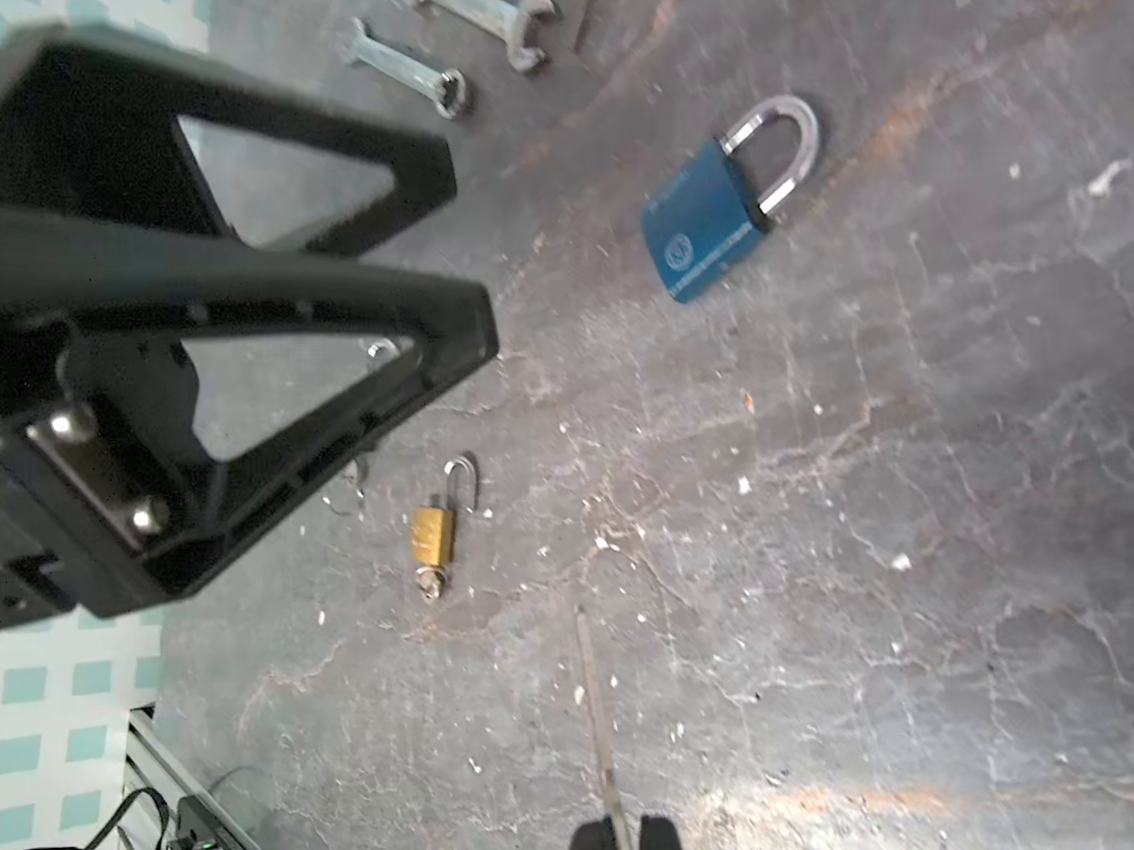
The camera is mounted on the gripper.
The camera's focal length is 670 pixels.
need width of the dark padlock @ x=701, y=224
[millimetres] Just the number. 33
Depth of the brass padlock @ x=435, y=520 from the viewer in millimetres? Just the number. 314
